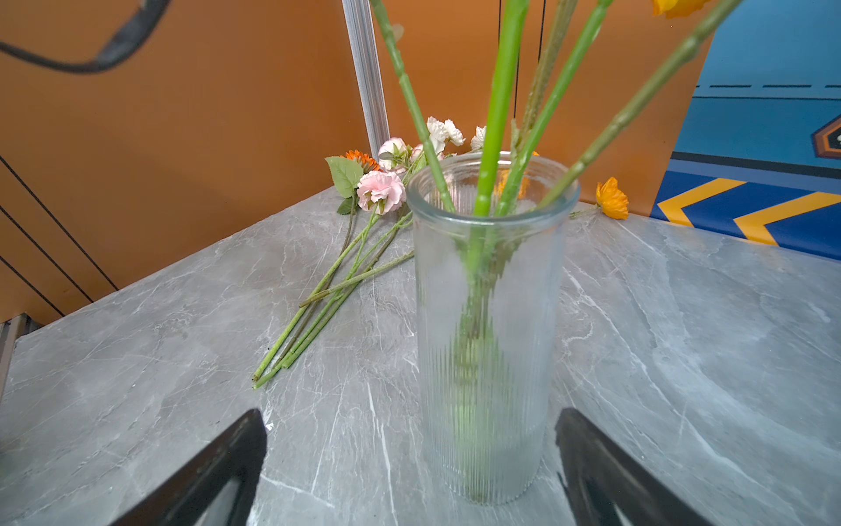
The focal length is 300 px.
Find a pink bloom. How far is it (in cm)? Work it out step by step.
Position in the image: (381, 192)
Edges: (379, 214), (383, 172)
Apparent span = sqrt((383 - 379)^2 + (214 - 172)^2) = 42 px
Real span: about 6.5 cm
Depth = focal length * real span / apparent span = 300 * 6.5 / 42 = 46.4 cm
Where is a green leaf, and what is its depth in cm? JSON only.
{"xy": [346, 170], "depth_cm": 59.4}
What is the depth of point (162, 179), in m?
0.521
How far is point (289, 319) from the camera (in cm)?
36.6
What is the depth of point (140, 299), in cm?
44.3
